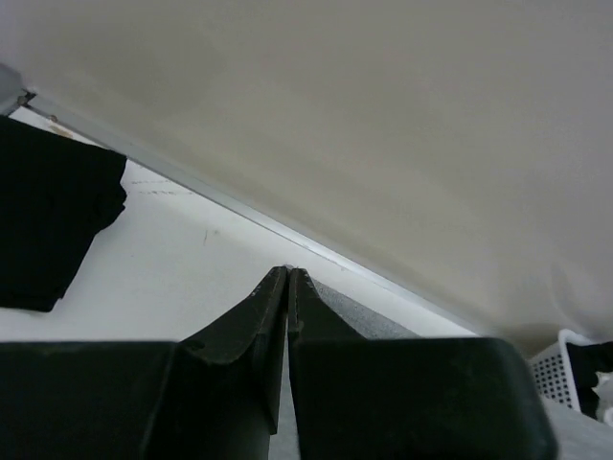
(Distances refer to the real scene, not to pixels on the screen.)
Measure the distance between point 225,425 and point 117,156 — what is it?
51.5 centimetres

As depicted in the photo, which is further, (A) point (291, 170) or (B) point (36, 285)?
(A) point (291, 170)

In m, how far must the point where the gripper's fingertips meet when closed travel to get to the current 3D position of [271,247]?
0.424

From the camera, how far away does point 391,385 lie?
0.031 meters

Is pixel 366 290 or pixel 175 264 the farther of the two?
pixel 366 290

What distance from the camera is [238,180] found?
55.1 cm

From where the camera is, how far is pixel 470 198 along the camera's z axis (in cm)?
46.7

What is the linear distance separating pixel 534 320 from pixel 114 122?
2.501 ft

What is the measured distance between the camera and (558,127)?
363mm

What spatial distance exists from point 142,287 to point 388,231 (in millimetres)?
349

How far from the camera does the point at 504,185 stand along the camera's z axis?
1.434 feet

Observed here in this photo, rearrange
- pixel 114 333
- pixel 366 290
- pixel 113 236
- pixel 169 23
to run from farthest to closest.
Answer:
pixel 366 290
pixel 113 236
pixel 114 333
pixel 169 23

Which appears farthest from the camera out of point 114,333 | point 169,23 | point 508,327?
point 508,327

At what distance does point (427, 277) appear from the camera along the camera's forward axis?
24.98 inches

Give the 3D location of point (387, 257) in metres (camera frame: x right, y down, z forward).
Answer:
(0.145, 0.036, 0.615)

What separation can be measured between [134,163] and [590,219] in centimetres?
59.9

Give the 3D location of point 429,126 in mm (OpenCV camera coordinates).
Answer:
(139, -117, 398)

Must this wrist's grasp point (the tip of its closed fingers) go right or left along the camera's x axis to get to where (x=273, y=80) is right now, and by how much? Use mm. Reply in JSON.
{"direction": "left", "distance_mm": 23}

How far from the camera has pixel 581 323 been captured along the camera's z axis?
24.91 inches

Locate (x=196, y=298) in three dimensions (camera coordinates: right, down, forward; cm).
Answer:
(-13.3, 8.2, 48.2)

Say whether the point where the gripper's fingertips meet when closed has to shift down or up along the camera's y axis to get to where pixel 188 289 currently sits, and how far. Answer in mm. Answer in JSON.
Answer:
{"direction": "down", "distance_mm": 54}

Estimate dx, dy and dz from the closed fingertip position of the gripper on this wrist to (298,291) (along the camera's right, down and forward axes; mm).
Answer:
(4, 0, -36)

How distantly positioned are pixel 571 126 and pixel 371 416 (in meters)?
0.437

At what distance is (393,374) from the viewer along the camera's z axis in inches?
1.25

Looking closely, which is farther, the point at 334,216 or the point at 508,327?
the point at 508,327

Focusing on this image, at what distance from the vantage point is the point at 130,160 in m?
0.529

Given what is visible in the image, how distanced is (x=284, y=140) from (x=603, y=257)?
45.0 cm
